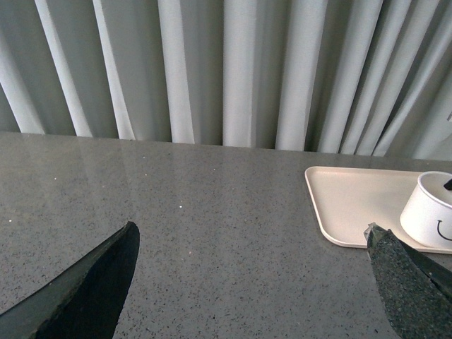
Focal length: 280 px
Operator: Test item: indicate whether the mug is located left or right of the gripper.
Robot: It's right for the mug.
Operator: Along the tool's pointing axis, how far past the tip is the mug? Roughly is fine.
Robot: Around 9 in forward.
